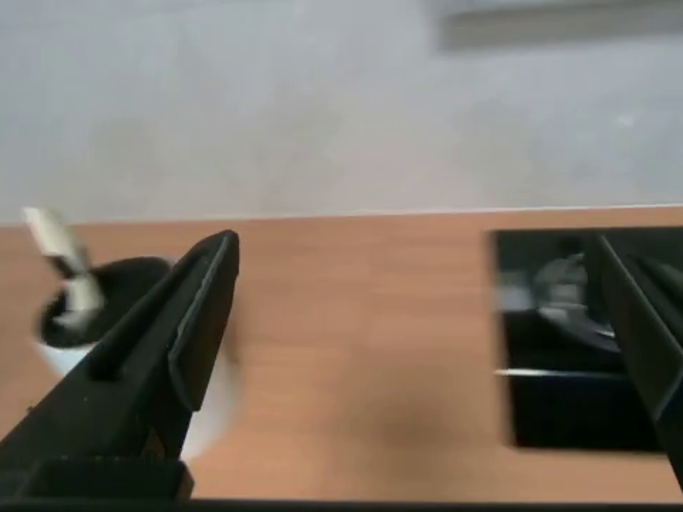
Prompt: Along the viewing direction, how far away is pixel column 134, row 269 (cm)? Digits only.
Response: 52.1

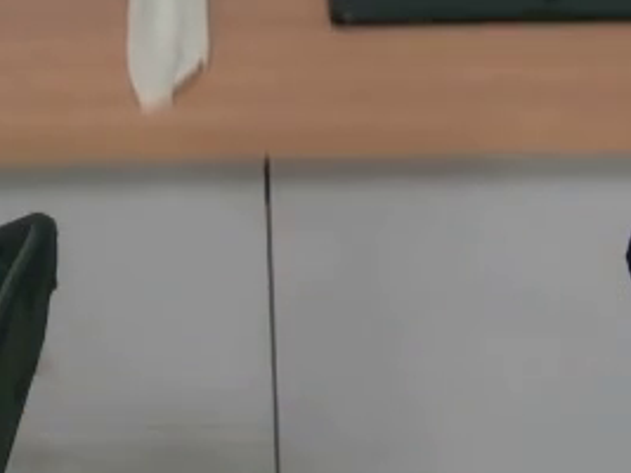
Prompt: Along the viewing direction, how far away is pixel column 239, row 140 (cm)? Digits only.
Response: 34.3

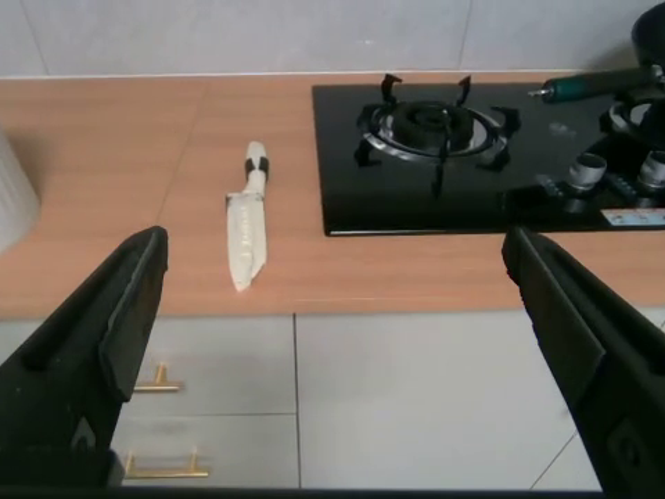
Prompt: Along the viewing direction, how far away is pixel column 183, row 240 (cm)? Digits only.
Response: 45.2

